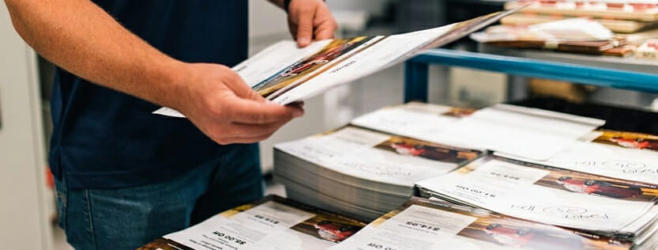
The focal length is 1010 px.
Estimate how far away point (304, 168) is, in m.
1.32
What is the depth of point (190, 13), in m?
1.41
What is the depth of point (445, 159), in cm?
131.0
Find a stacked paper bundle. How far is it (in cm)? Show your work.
Pixel: (360, 168)
Endpoints: (273, 173), (480, 153)
Size in pixels = √((480 - 273)² + (173 - 153)²) = 208 px
True size ≈ 27.0 cm
Depth = focal length · true size / size in pixels = 1010 · 27.0 / 208 = 131.1 cm
